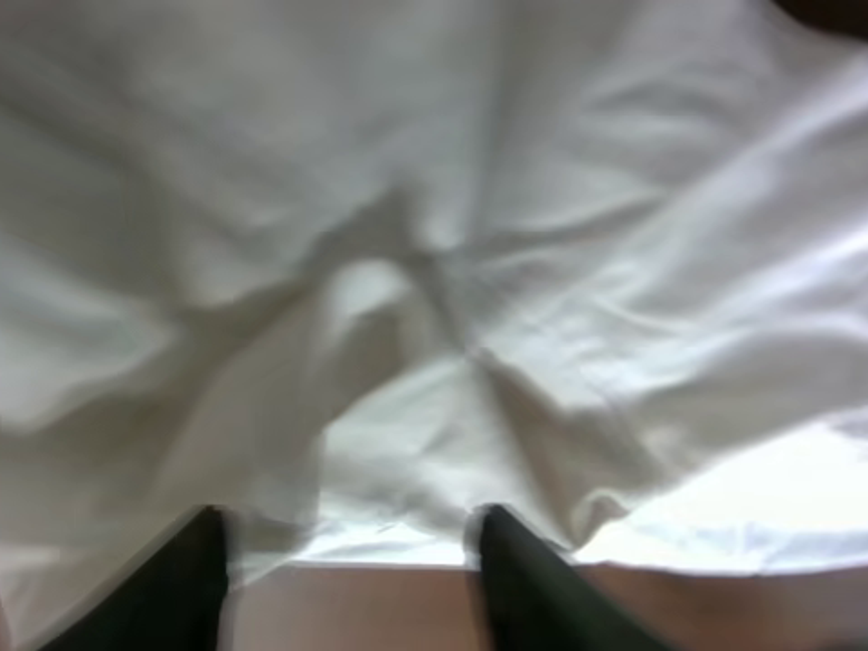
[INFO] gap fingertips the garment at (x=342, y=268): 1.9 inches.
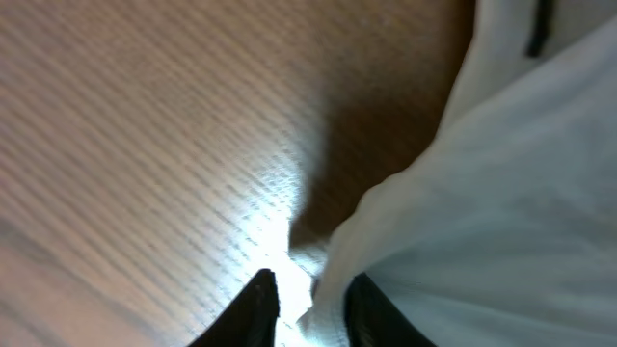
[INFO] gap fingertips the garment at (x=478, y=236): 2.1 inches.
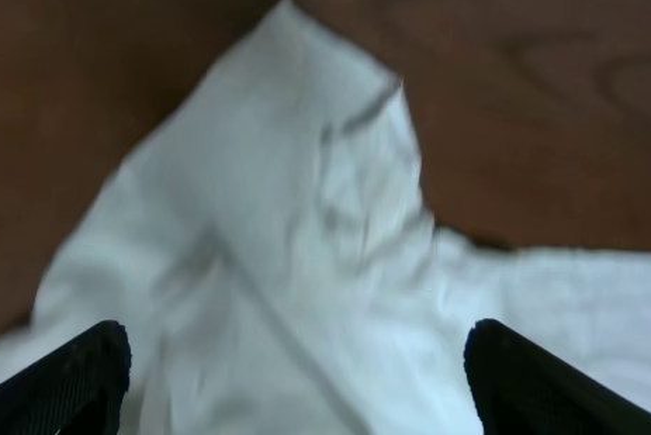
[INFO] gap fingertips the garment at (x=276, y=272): 7.2 inches.
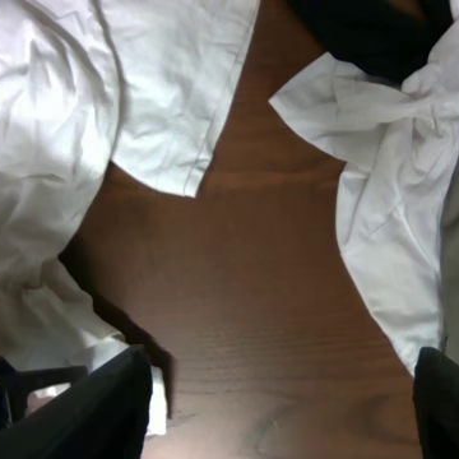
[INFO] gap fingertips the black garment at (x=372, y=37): 13.6 inches.
